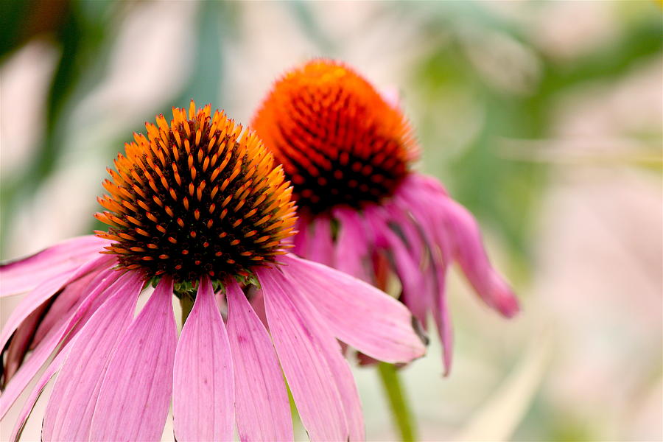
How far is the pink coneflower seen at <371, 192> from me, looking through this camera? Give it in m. 0.196
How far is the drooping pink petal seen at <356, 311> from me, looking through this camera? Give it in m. 0.153
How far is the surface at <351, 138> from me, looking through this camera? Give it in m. 0.193
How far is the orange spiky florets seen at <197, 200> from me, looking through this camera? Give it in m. 0.157
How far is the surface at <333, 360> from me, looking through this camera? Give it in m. 0.147
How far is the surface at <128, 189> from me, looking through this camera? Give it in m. 0.161
